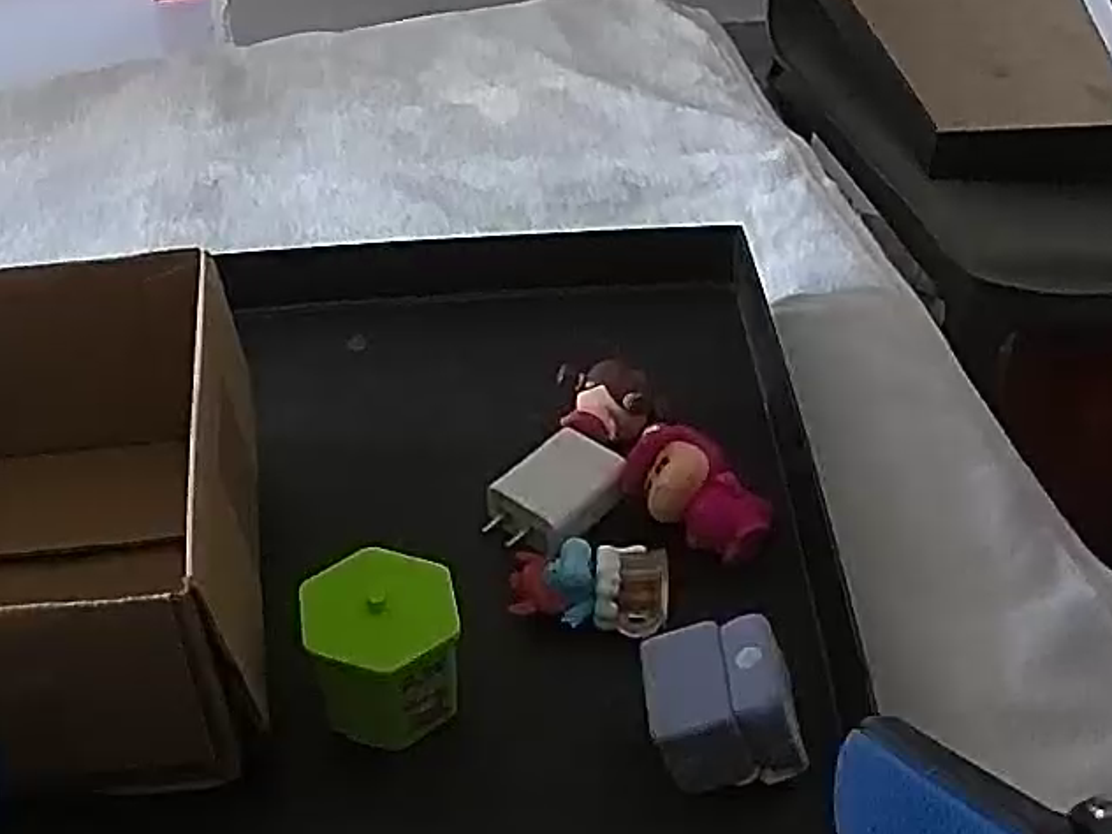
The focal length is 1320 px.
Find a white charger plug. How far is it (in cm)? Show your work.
Location: (556, 486)
Opposite edges: (503, 536), (614, 449)
Size in the image = √((614 - 503)² + (536 - 449)²) = 141 px
Real size ≈ 5.4 cm
Distance = focal length · real size / size in the image = 1320 · 5.4 / 141 = 50.6 cm
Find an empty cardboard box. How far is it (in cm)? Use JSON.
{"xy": [25, 516], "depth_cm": 51.8}
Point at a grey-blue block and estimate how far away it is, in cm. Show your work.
Location: (720, 702)
Opposite edges: (702, 623), (738, 788)
Size in the image = √((738 - 702)² + (788 - 623)²) = 169 px
Real size ≈ 5.3 cm
Distance = focal length · real size / size in the image = 1320 · 5.3 / 169 = 41.4 cm
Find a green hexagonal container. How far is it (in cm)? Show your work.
Location: (380, 644)
Opposite edges: (365, 550), (403, 750)
Size in the image = √((403 - 365)² + (750 - 550)²) = 204 px
Real size ≈ 6.7 cm
Distance = focal length · real size / size in the image = 1320 · 6.7 / 204 = 43.4 cm
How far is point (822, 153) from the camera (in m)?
0.85
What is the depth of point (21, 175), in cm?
81.8
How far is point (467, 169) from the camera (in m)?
0.75
